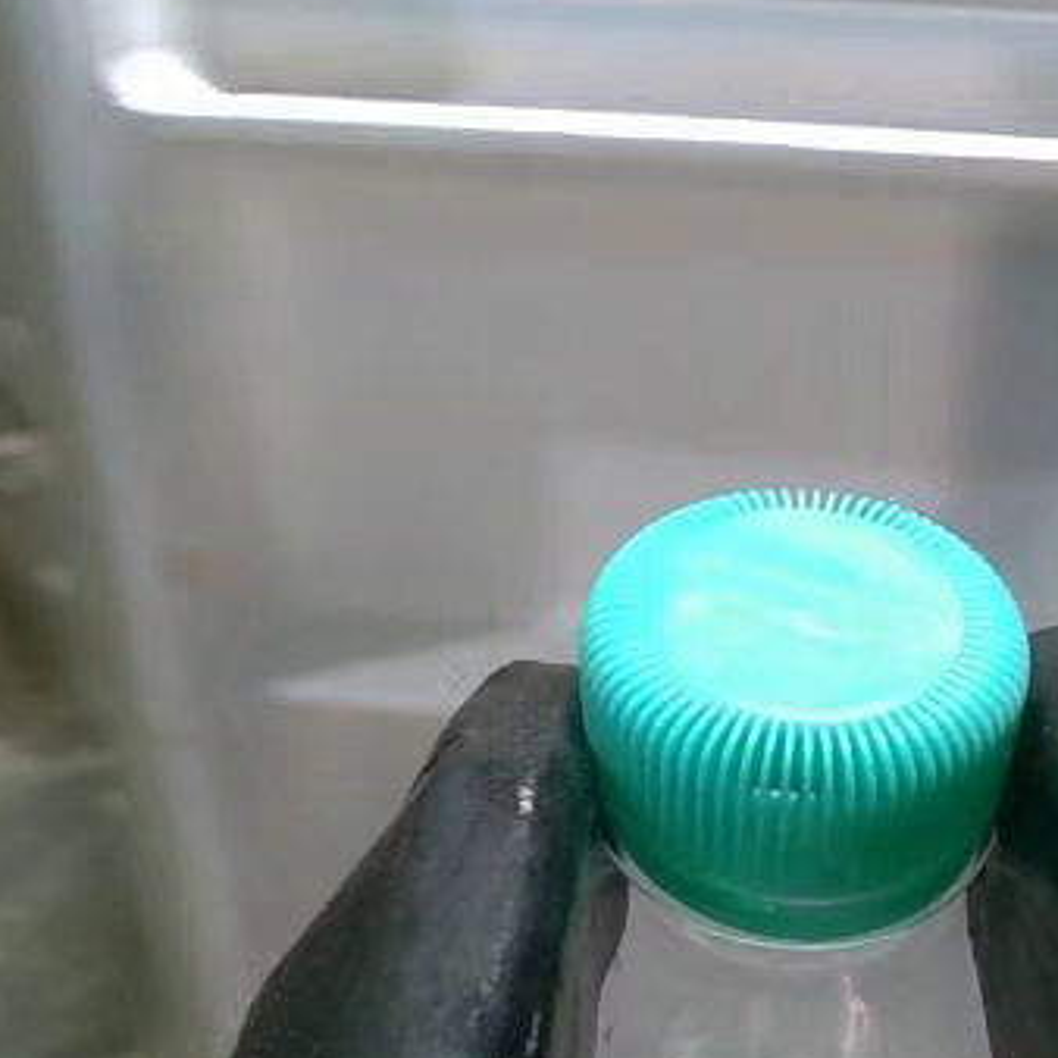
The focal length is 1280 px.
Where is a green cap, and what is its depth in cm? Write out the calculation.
Pixel: (802, 665)
Edge pixels: (580, 674), (1009, 752)
Size in pixels = sqrt((1009 - 580)**2 + (752 - 674)**2) = 436 px
Actual size ~ 2.8 cm
Depth = focal length * actual size / size in pixels = 1280 * 2.8 / 436 = 8.2 cm
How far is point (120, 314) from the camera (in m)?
0.413
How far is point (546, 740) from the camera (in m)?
0.079
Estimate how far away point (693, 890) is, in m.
0.083
